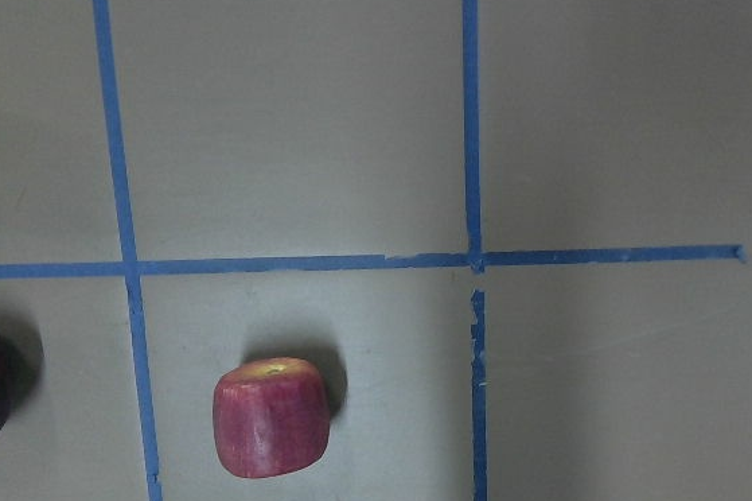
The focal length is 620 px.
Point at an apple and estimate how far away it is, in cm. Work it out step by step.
Location: (271, 407)
Edges: (260, 360), (280, 474)
Size in pixels = √((280 - 260)² + (474 - 360)²) = 116 px
Real size ≈ 7.8 cm
Distance = focal length × real size / size in pixels = 620 × 7.8 / 116 = 41.7 cm
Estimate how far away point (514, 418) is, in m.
0.455
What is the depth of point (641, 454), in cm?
46.1
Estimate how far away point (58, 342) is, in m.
0.441
